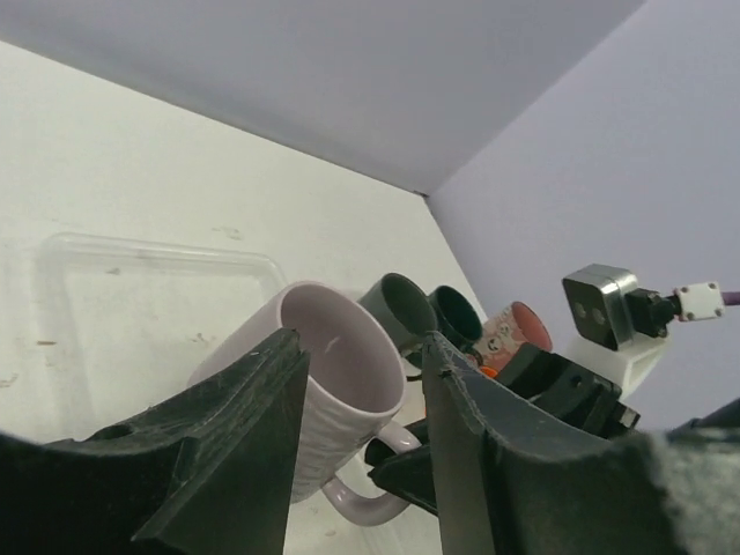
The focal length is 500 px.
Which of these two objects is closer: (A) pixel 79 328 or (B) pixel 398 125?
(A) pixel 79 328

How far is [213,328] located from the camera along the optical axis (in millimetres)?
482

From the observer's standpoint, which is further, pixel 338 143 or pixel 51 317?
pixel 338 143

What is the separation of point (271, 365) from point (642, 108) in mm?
925

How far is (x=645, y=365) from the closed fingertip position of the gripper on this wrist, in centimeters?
19.3

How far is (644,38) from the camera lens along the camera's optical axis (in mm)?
850

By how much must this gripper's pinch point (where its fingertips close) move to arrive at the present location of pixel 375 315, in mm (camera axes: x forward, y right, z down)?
(406, 9, 23)

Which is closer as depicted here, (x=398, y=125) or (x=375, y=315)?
(x=375, y=315)

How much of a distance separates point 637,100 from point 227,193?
27.61 inches

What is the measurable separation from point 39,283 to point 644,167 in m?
0.86

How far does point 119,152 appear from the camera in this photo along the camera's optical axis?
53.6 centimetres

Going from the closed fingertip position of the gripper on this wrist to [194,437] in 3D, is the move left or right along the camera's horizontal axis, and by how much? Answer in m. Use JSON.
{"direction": "left", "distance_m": 0.022}

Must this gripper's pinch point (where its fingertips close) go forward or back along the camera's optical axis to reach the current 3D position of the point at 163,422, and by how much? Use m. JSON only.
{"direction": "back", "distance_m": 0.070}

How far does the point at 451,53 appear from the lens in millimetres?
796

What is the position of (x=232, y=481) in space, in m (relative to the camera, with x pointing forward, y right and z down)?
(0.083, -0.023, 0.034)

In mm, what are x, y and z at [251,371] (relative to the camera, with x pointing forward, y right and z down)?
(106, -25, 20)

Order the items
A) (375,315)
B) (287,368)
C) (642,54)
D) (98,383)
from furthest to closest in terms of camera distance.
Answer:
1. (642,54)
2. (375,315)
3. (98,383)
4. (287,368)

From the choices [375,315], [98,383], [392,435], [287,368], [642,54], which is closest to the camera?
[287,368]

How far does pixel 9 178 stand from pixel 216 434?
0.47 m

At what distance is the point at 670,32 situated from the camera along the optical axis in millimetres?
823

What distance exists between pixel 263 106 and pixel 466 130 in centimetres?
41.0

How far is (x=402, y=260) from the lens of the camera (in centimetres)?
82.3

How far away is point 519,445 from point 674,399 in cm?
83.7

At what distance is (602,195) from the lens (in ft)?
2.83

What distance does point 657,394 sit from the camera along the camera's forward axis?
77.3 cm

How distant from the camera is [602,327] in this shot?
0.28 m

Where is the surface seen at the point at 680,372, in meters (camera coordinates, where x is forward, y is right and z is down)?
(0.752, 0.477, 0.146)
